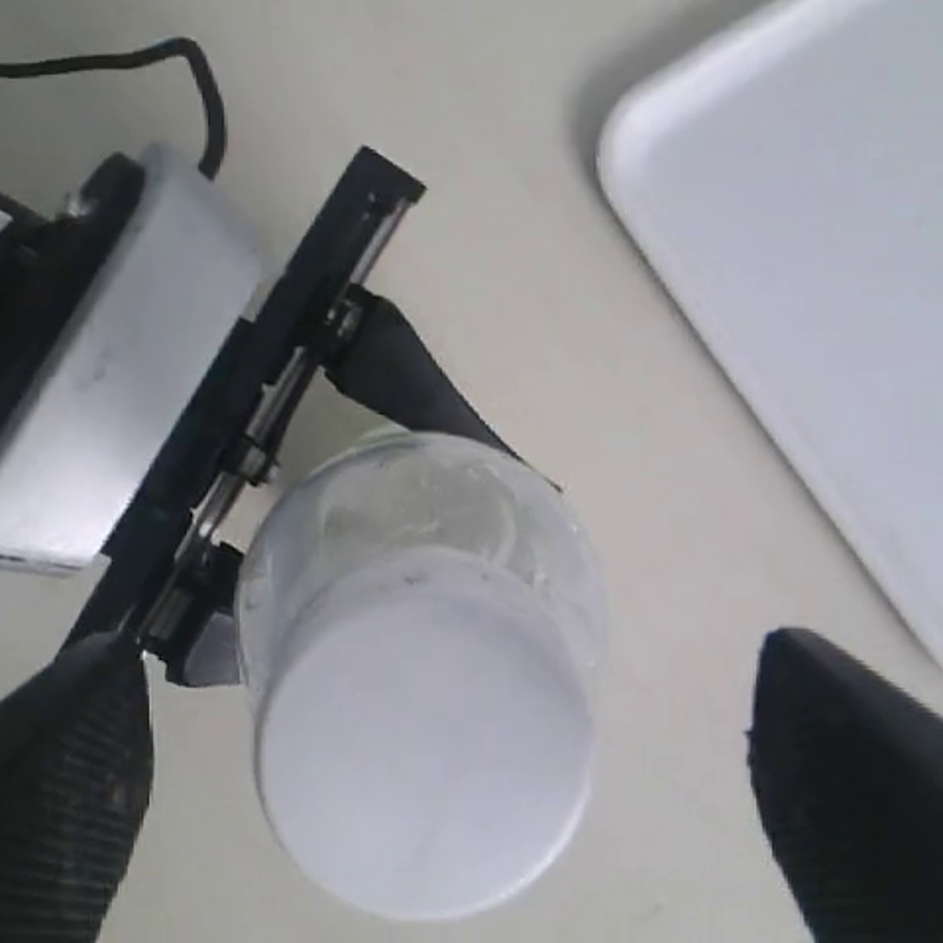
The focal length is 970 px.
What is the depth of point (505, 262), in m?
0.35
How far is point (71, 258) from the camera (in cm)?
15.5
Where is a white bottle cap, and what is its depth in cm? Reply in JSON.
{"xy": [423, 751], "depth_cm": 11.3}
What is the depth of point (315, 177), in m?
0.35
